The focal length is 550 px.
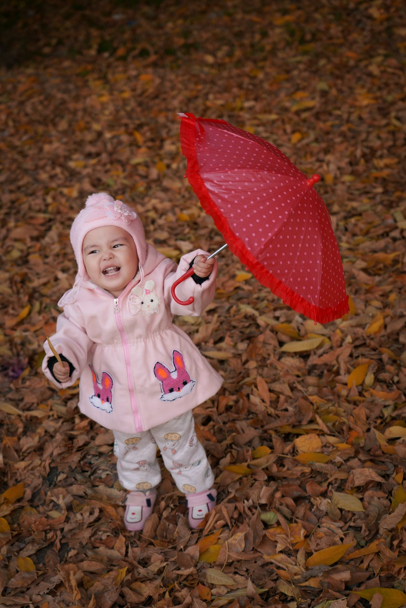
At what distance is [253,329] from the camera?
360 cm

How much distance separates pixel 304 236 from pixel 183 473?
1.30 metres

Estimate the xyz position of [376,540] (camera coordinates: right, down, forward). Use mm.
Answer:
(750, 1023, 2357)

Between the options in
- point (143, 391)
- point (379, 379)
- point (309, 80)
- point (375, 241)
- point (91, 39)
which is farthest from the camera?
point (91, 39)

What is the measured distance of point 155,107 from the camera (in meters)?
6.13

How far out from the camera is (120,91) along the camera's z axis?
255 inches

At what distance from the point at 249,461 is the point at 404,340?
1.23 metres

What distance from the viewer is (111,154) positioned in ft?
18.4

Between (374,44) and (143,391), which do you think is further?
(374,44)

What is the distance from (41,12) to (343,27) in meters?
4.40

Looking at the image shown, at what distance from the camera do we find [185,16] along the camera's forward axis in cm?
741

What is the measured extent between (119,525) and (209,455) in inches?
22.7

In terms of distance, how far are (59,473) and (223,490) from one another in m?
0.89

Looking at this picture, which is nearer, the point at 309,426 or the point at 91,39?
the point at 309,426

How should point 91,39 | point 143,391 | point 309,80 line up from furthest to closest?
point 91,39, point 309,80, point 143,391

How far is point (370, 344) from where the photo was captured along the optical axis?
3273 mm

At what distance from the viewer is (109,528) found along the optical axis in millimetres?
2635

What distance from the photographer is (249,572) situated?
237 cm

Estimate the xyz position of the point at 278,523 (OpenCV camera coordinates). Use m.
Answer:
(0.35, 1.03, 2.55)

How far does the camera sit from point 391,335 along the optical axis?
3322 millimetres

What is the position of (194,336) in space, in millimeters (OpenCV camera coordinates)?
(-55, 218, 3607)

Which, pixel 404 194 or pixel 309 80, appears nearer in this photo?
pixel 404 194

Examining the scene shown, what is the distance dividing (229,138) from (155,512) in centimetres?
182
